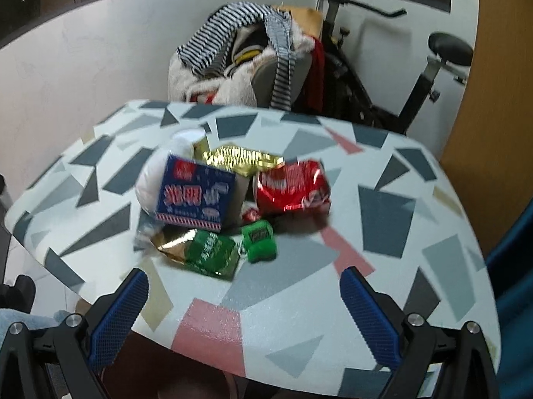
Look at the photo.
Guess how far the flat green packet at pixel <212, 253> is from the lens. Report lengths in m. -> 0.276
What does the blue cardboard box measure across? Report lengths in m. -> 0.098
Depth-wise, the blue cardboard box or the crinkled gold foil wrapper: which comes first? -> blue cardboard box
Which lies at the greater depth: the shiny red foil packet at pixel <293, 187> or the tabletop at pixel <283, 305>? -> shiny red foil packet
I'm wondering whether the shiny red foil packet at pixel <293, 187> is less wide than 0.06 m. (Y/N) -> N
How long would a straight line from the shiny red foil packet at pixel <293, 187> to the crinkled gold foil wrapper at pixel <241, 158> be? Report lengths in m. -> 0.092
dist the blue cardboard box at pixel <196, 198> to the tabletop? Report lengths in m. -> 0.158
